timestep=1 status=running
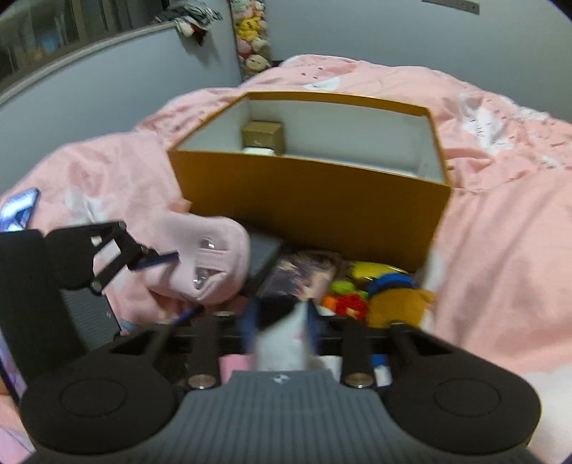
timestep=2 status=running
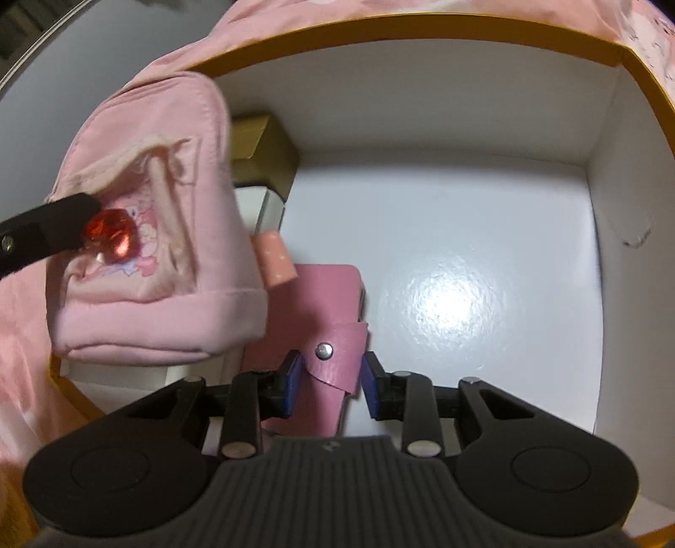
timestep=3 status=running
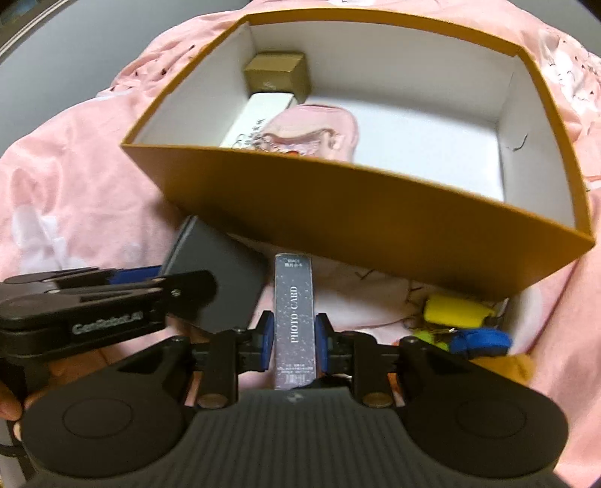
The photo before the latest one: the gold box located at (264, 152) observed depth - 20.4 cm.
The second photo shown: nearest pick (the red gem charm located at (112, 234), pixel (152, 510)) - Pixel (152, 510).
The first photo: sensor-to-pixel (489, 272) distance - 17.7 cm.
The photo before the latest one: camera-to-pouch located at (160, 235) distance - 8.6 cm.
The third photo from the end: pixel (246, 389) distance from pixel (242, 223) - 26.4 cm.
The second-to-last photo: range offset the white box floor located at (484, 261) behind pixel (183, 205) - 9.5 cm.
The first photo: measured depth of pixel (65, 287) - 12.1 cm.
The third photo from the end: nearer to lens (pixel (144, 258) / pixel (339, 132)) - Pixel (144, 258).
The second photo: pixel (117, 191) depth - 8.5 cm.
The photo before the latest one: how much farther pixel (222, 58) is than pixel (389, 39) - 2.5 cm.
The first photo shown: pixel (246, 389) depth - 5.3 cm.
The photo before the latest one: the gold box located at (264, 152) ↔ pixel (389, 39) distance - 11.4 cm.
